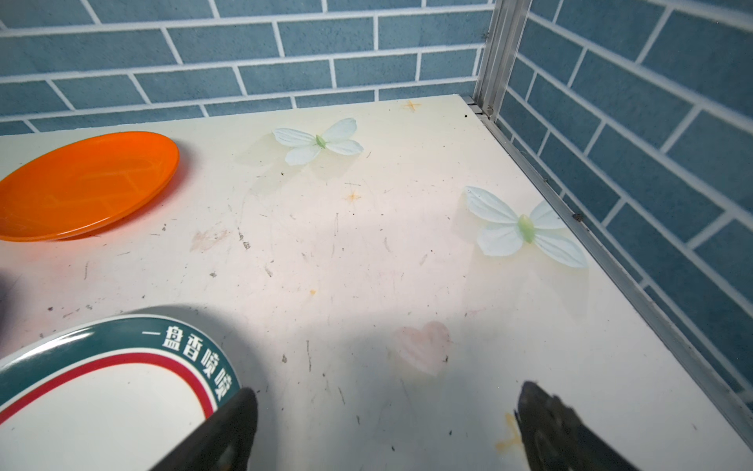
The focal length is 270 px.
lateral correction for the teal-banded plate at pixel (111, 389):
left
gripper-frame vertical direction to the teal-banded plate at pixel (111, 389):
down
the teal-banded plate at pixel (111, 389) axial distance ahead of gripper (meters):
0.044
